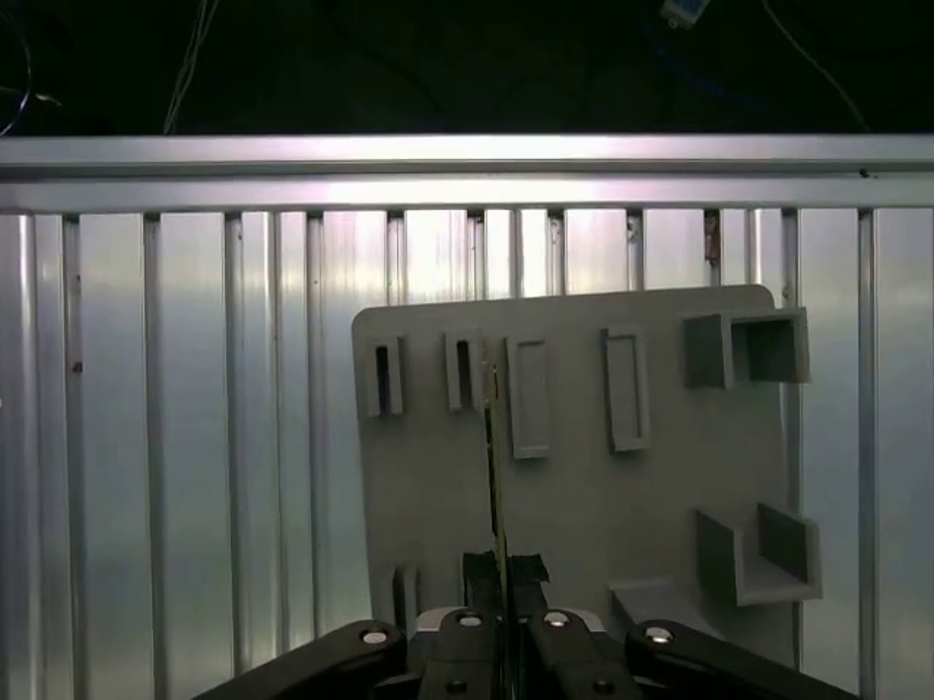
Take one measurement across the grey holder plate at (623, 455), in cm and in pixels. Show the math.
Actual size ≈ 20.6 cm
Edges: (365, 495), (784, 472)
Size in pixels = sqrt((784 - 365)^2 + (495 - 472)^2) = 420 px
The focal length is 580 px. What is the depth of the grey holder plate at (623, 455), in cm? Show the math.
Depth = focal length * actual size / size in pixels = 580 * 20.6 / 420 = 28.4 cm
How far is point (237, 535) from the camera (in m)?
0.28
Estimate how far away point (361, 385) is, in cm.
26.0
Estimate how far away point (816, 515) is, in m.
0.29
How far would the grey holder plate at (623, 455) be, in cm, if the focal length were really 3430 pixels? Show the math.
Depth = focal length * actual size / size in pixels = 3430 * 20.6 / 420 = 168.2 cm
